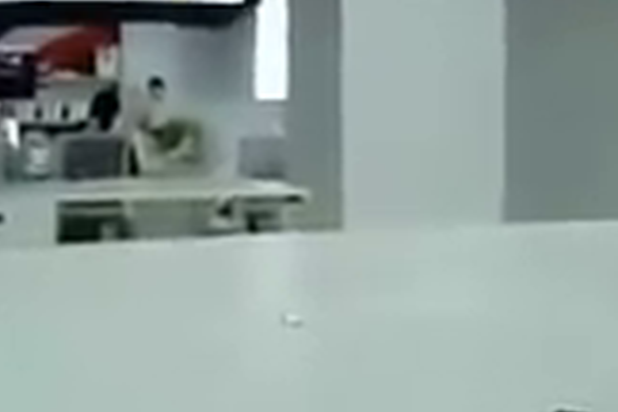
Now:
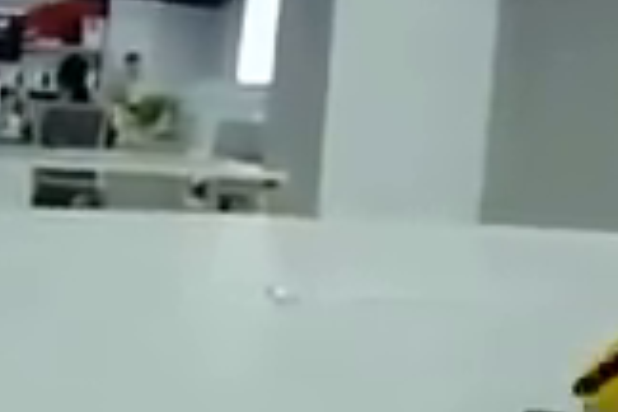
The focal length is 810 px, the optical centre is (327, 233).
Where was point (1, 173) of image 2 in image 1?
[26, 210]
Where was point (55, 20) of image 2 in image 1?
[68, 53]
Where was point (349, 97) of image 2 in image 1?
[364, 106]
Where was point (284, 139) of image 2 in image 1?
[304, 153]
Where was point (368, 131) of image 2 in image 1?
[386, 139]
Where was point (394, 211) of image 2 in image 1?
[419, 216]
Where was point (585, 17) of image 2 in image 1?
[593, 5]
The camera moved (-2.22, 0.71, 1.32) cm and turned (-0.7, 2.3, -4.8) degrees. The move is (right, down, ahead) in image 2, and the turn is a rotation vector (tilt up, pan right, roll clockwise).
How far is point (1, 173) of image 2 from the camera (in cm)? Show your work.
Match in image 1: (26, 210)
Lens distortion: too large to triangulate
Depth ≈ 224.2 cm
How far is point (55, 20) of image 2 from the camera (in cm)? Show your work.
Match in image 1: (68, 53)
Lens distortion: too large to triangulate
Depth ≈ 473.0 cm
